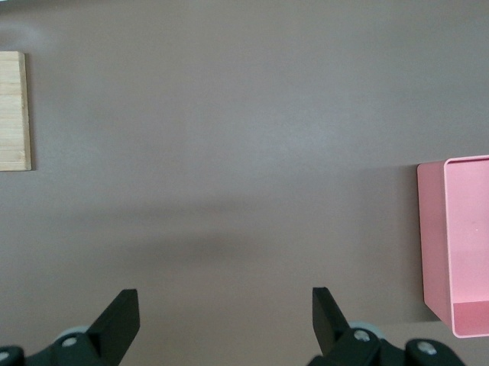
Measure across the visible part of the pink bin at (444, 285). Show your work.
Physical size ~ 32.5 cm
Edges: (453, 158), (453, 331)
Size in pixels = 331 - 158 = 173 px
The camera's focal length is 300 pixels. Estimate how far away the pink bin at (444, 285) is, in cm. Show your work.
Distance from the camera = focal length * physical size / size in pixels = 300 * 32.5 / 173 = 56.4 cm
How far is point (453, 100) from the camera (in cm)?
59.5
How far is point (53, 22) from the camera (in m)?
0.598
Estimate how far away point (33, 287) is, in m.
0.629
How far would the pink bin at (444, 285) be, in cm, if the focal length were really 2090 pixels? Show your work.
Distance from the camera = focal length * physical size / size in pixels = 2090 * 32.5 / 173 = 392.6 cm
